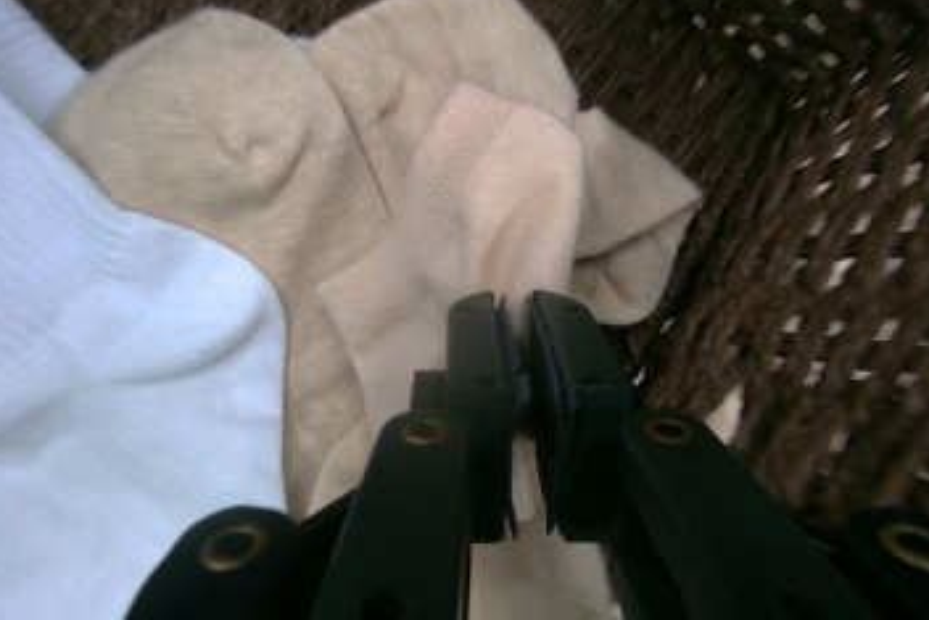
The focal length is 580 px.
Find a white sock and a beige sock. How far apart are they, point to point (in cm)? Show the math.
White sock: pixel (91, 325), depth ≈ 13.3 cm
Beige sock: pixel (204, 127), depth ≈ 13.3 cm
Offset in the image plane ≈ 5.3 cm
Depth offset = 13.3 - 13.3 = 0.0 cm
Straight-line distance = √(offset in the image plane² + depth offset²) = √(5.3² + 0.0²) = 5.3 cm
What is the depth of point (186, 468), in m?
0.14
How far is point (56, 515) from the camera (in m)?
0.14
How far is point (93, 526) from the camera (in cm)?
13.7
